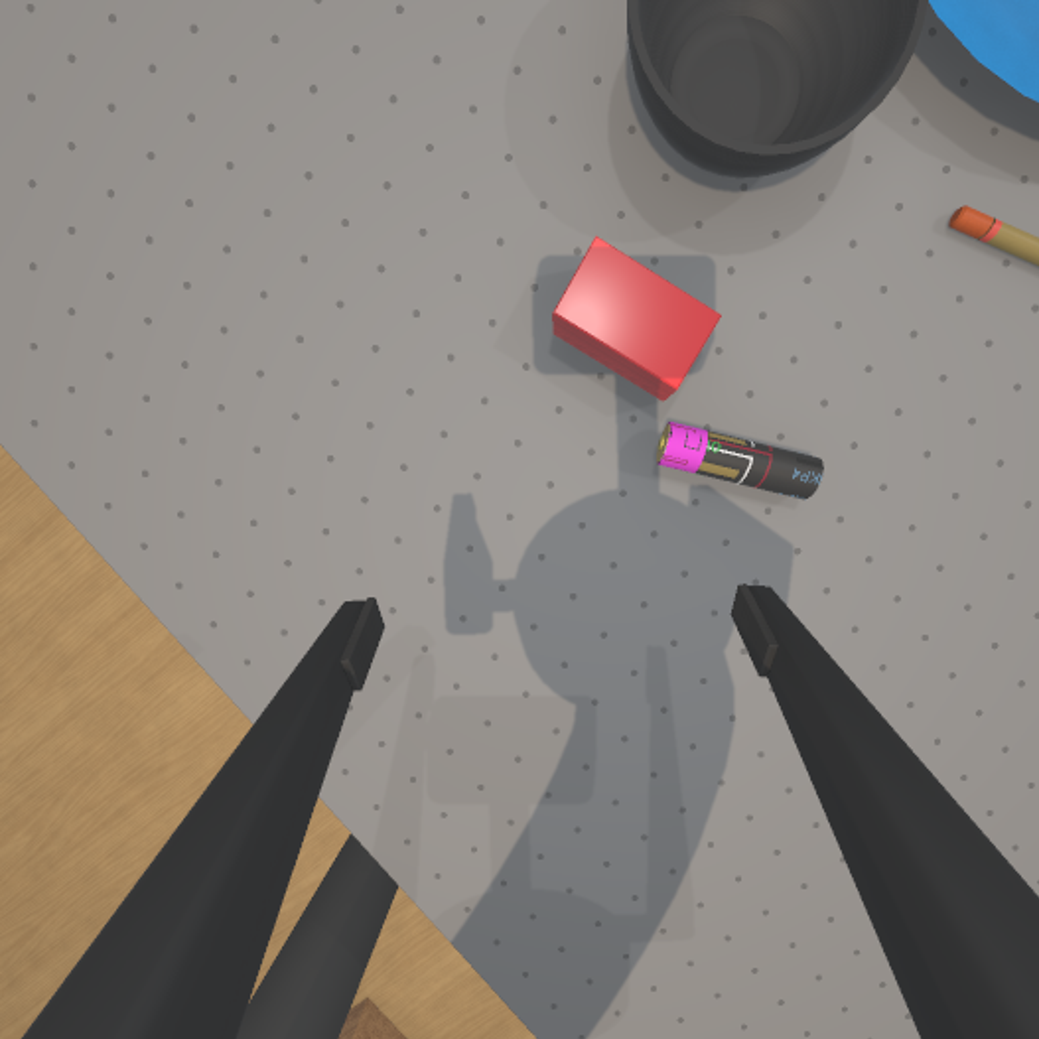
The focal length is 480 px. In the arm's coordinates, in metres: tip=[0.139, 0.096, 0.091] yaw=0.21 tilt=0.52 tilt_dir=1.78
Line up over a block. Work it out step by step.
Block: pixel (631, 320)
Where the gripper would land: (555, 555)
Offset right in the picture ≈ 0.032 m
Offset up in the picture ≈ 0.092 m
Picture right, in the arm's axes = (cos(yaw), sin(yaw)) = (cos(0.21), sin(0.21)) = (0.978, 0.208)
Picture up, in the arm's axes = (-sin(yaw), cos(yaw)) = (-0.208, 0.978)
Move = offset right · picture right + offset up · picture up = 0.032 · (0.978, 0.208) + 0.092 · (-0.208, 0.978) = (0.012, 0.097) m
Target = tip + move = (0.139, 0.096) + (0.012, 0.097) = (0.151, 0.193) m
Distance to move = √(0.012² + 0.097²) = 0.098 m
Lined up before moving (within 0.02 m)? 0.098 ≥ 0.02, so no
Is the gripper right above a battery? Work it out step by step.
Battery: pixel (740, 460)
Where the gripper would land: (555, 555)
Offset right in the picture ≈ 0.076 m
Offset up in the picture ≈ 0.039 m
Picture right, in the arm's axes = (cos(yaw), sin(yaw)) = (cos(0.21), sin(0.21)) = (0.978, 0.208)
Picture up, in the arm's axes = (-sin(yaw), cos(yaw)) = (-0.208, 0.978)
Move = offset right · picture right + offset up · picture up = 0.076 · (0.978, 0.208) + 0.039 · (-0.208, 0.978) = (0.066, 0.054) m
Target = tip + move = (0.139, 0.096) + (0.066, 0.054) = (0.205, 0.150) m
Distance to move = √(0.066² + 0.054²) = 0.085 m
Lined up (within 0.02 m)? 0.085 ≥ 0.02, so no
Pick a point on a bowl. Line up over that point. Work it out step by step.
Bowl: pixel (765, 73)
Where the gripper would land: (555, 555)
Offset right in the picture ≈ 0.091 m
Offset up in the picture ≈ 0.190 m
Picture right, in the arm's axes = (cos(yaw), sin(yaw)) = (cos(0.21), sin(0.21)) = (0.978, 0.208)
Picture up, in the arm's axes = (-sin(yaw), cos(yaw)) = (-0.208, 0.978)
Move = offset right · picture right + offset up · picture up = 0.091 · (0.978, 0.208) + 0.190 · (-0.208, 0.978) = (0.049, 0.205) m
Target = tip + move = (0.139, 0.096) + (0.049, 0.205) = (0.188, 0.301) m
Distance to move = √(0.049² + 0.205²) = 0.211 m
Lined up before moving (within 0.02 m)? 0.211 ≥ 0.02, so no
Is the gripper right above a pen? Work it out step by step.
Pen: pixel (1028, 247)
Where the gripper would land: (555, 555)
Offset right in the picture ≈ 0.196 m
Offset up in the picture ≈ 0.120 m
Picture right, in the arm's axes = (cos(yaw), sin(yaw)) = (cos(0.21), sin(0.21)) = (0.978, 0.208)
Picture up, in the arm's axes = (-sin(yaw), cos(yaw)) = (-0.208, 0.978)
Move = offset right · picture right + offset up · picture up = 0.196 · (0.978, 0.208) + 0.120 · (-0.208, 0.978) = (0.167, 0.158) m
Target = tip + move = (0.139, 0.096) + (0.167, 0.158) = (0.306, 0.254) m
Distance to move = √(0.167² + 0.158²) = 0.230 m
Lined up (within 0.02 m)? 0.230 ≥ 0.02, so no
